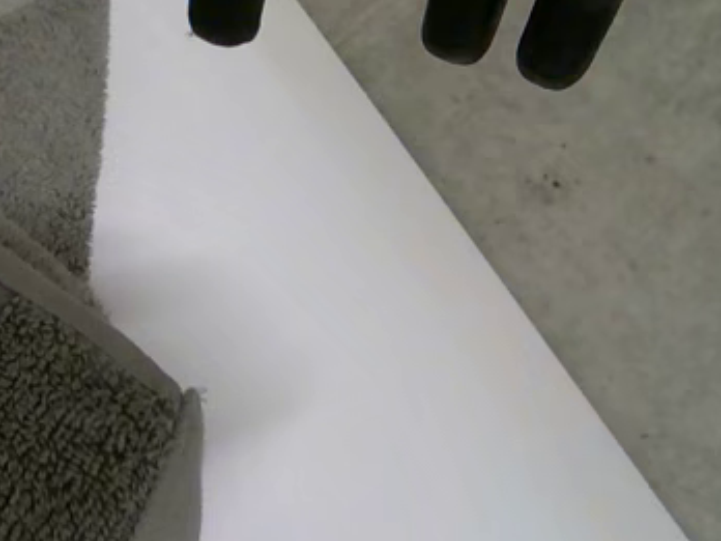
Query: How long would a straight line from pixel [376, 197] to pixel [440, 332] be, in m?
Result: 0.105 m.
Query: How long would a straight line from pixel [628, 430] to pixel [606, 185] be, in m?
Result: 0.183 m.
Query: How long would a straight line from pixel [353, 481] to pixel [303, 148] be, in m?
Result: 0.226 m.
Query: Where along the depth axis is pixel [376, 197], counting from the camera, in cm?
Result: 57.7 cm.
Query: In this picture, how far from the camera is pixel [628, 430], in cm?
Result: 64.8 cm.
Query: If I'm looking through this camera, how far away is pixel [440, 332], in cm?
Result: 53.9 cm.
